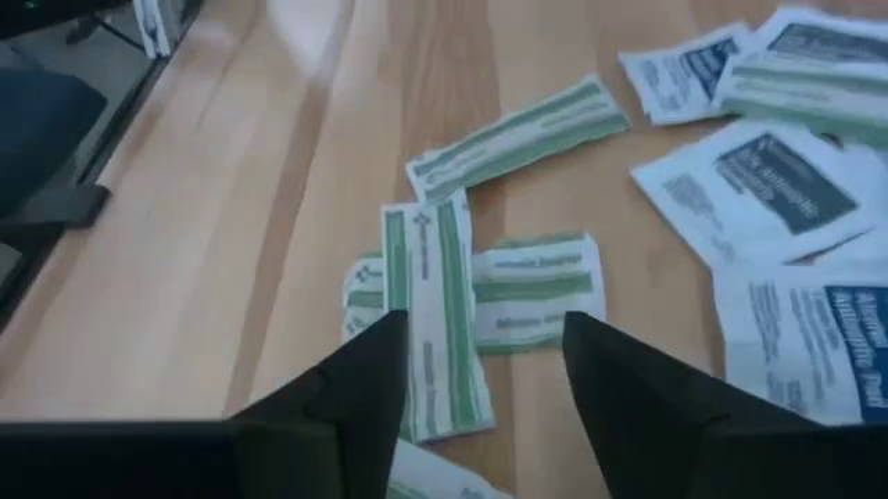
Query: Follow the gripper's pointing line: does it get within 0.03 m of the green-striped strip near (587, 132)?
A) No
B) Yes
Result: A) No
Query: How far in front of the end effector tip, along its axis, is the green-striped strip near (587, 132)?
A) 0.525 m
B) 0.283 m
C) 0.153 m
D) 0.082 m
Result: D) 0.082 m
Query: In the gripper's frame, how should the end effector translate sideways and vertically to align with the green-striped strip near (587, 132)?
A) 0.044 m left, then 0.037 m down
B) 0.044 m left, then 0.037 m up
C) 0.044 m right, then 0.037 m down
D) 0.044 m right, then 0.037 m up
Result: D) 0.044 m right, then 0.037 m up
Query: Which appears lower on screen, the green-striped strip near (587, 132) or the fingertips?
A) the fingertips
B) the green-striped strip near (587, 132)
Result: A) the fingertips
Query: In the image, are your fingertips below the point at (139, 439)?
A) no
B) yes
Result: A) no
